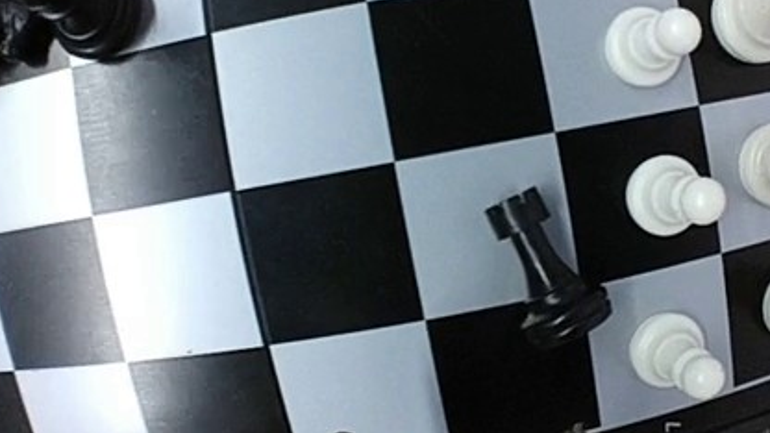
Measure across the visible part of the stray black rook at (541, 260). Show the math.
True span: about 2.9 cm
Opposite edges: (513, 195), (576, 337)
Span in pixels = sqrt((576 - 513)^2 + (337 - 195)^2) = 155 px
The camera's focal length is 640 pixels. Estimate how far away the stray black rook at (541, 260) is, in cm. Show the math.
Distance from the camera = focal length * true span / span in pixels = 640 * 2.9 / 155 = 12.0 cm
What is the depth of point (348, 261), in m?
0.120
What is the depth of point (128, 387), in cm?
11.6
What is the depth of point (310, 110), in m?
0.120
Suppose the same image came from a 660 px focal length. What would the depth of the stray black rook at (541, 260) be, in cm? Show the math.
Distance from the camera = focal length * true span / span in pixels = 660 * 2.9 / 155 = 12.3 cm
